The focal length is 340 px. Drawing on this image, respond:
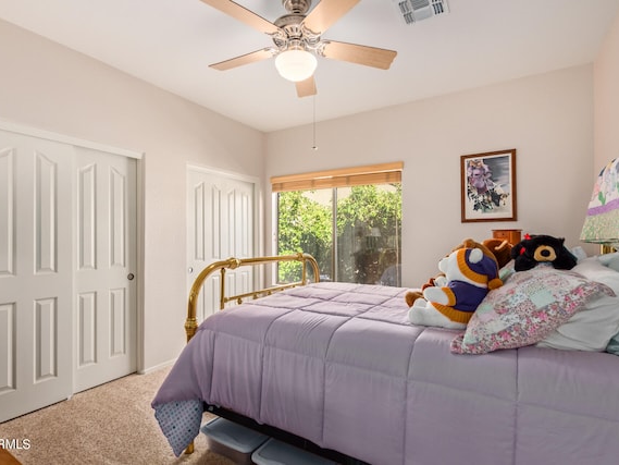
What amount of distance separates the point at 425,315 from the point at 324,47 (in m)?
1.62

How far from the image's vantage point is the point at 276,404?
149 cm

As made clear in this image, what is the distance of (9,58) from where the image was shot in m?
2.18

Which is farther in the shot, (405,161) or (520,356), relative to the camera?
(405,161)

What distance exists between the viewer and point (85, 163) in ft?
8.67

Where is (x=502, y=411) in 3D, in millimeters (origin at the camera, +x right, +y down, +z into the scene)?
(608, 564, 1085)

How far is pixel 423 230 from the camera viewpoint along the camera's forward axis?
3.42 m

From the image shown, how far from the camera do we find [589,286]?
1117mm

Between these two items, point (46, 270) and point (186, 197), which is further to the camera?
point (186, 197)

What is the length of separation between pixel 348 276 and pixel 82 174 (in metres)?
2.80

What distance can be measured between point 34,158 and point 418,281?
11.1ft

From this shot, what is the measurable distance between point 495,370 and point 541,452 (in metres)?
0.24

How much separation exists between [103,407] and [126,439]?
53cm

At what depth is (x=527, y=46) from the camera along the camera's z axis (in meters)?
2.47

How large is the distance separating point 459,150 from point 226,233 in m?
2.60

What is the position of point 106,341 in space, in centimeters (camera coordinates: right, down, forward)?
(-169, 90, 277)

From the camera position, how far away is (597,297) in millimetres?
1138

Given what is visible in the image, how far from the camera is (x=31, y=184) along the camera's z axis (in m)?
2.31

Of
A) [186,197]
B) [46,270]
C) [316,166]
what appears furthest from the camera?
[316,166]

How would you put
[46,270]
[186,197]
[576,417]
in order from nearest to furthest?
[576,417], [46,270], [186,197]

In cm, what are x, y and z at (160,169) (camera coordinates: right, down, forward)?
(-139, -59, 313)

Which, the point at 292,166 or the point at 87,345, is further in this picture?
the point at 292,166

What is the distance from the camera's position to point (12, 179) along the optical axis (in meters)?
2.23
